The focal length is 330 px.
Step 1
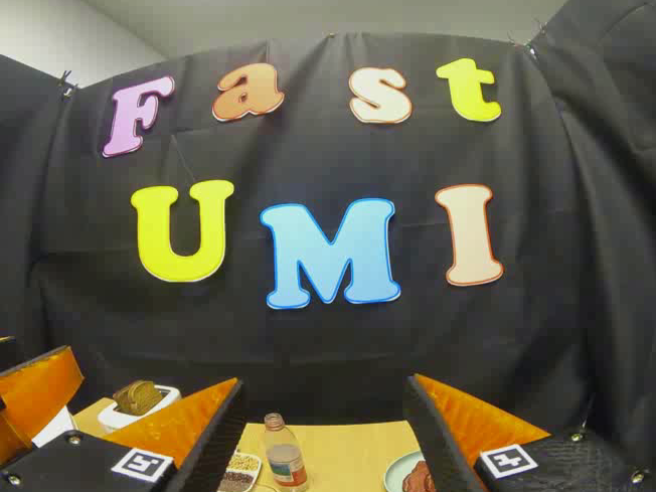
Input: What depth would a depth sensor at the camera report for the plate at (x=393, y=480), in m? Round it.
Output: 0.44 m.
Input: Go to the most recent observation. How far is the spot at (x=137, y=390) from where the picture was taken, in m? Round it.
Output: I'd estimate 0.52 m.
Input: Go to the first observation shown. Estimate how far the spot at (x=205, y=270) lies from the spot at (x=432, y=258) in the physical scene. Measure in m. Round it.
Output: Straight line: 0.60 m.
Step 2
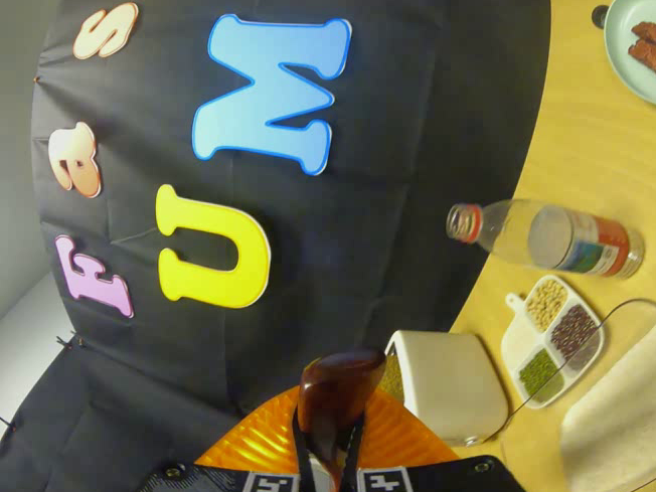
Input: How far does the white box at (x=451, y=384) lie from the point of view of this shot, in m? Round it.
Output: Around 0.39 m.
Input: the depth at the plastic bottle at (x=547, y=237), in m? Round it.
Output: Approximately 0.22 m.
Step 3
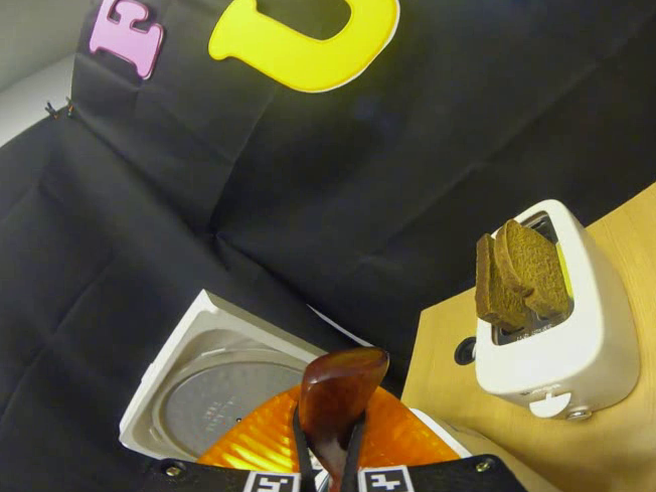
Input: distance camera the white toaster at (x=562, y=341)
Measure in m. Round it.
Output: 0.19 m.
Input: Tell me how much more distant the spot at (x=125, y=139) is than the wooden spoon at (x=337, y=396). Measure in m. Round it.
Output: Around 0.50 m deeper.
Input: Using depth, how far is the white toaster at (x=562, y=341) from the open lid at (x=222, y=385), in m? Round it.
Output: Looks like 0.29 m.
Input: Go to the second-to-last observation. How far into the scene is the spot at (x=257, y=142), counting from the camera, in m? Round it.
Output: About 0.59 m.
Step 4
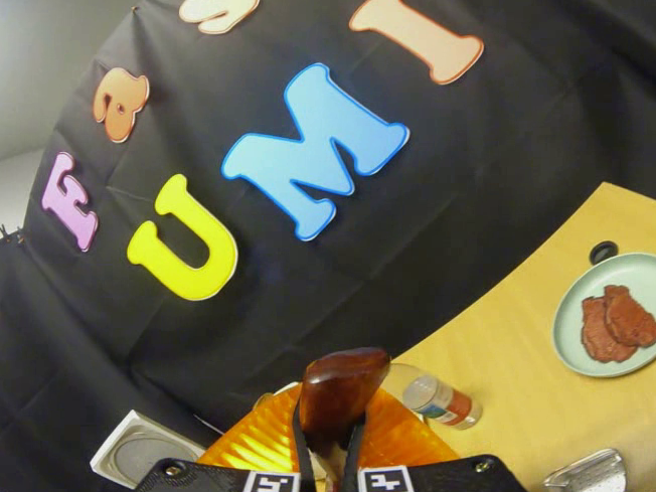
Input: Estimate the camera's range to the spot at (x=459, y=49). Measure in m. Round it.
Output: It's 0.52 m away.
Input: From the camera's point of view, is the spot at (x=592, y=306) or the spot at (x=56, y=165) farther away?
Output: The spot at (x=56, y=165) sits farther back.
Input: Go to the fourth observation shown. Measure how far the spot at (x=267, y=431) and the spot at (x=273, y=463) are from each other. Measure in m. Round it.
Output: About 0.02 m apart.
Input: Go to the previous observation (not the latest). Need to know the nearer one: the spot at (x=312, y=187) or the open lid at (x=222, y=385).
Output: The open lid at (x=222, y=385) is in front.
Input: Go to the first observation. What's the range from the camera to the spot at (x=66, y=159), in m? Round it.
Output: The camera is 0.75 m from the spot at (x=66, y=159).
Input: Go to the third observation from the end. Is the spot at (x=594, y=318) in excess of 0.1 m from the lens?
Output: yes
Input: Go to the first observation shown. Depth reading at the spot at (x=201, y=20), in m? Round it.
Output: Around 1.44 m.
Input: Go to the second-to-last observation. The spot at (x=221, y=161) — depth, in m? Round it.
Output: It's 0.60 m away.
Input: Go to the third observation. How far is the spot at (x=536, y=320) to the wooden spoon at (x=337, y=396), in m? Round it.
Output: Somewhere around 0.22 m.
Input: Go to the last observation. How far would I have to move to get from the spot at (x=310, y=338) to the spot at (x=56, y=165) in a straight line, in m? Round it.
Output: I get 1.04 m.
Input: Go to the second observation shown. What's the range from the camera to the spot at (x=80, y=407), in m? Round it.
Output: Close to 0.78 m.
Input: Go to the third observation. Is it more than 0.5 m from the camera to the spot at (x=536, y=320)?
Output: no
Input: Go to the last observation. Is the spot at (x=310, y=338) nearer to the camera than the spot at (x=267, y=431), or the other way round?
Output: The spot at (x=267, y=431) is closest.
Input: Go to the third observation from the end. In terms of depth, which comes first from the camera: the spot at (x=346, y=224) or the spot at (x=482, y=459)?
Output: Pretty sure it's the spot at (x=482, y=459).
